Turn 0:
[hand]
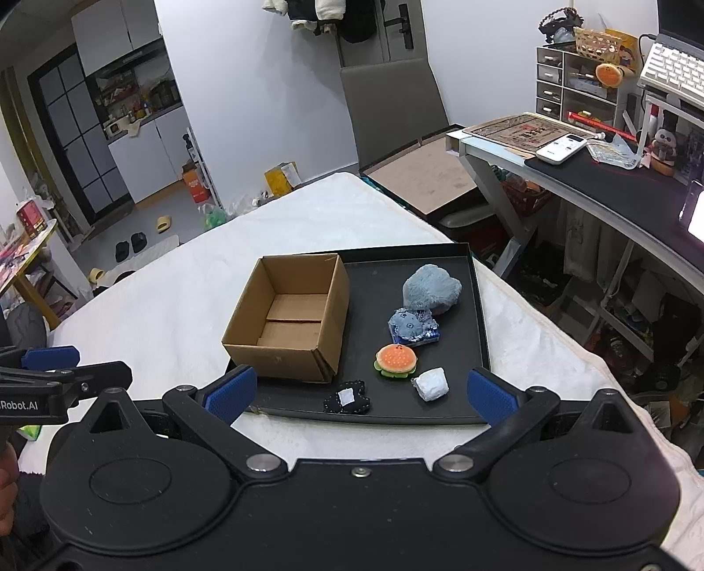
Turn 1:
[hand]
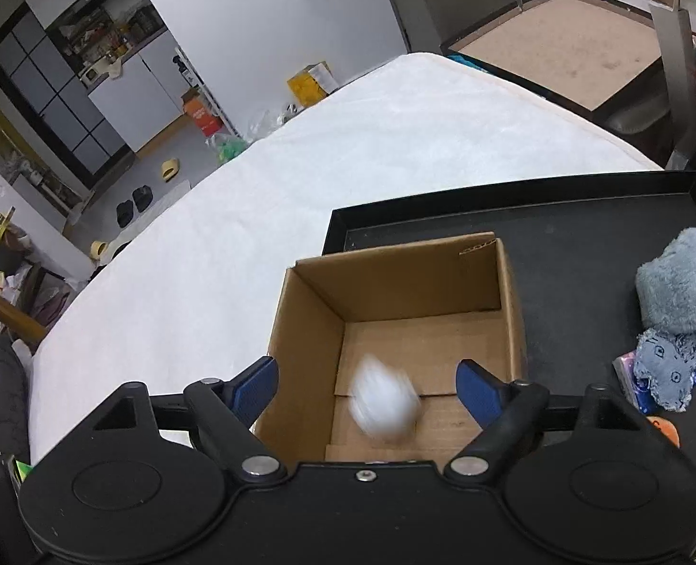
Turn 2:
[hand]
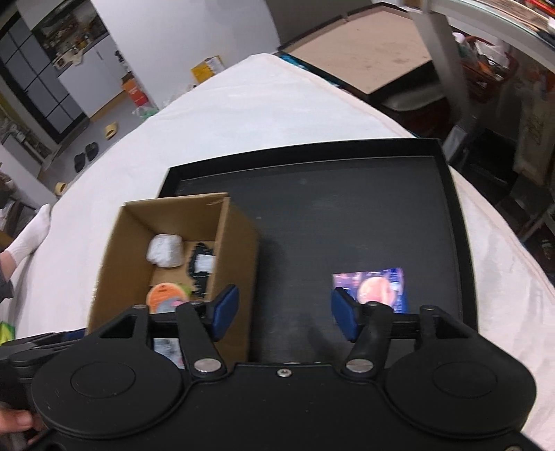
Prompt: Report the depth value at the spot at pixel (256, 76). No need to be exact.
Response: Roughly 0.53 m.

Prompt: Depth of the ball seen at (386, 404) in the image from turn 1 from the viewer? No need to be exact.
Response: It's roughly 0.25 m from the lens.

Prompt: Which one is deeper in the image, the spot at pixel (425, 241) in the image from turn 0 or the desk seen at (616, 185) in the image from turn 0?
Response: The spot at pixel (425, 241) in the image from turn 0 is further.

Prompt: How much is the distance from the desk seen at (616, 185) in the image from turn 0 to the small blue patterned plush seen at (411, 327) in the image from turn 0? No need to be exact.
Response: About 0.40 m.

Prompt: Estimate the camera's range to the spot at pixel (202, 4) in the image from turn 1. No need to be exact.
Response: 0.97 m or so.

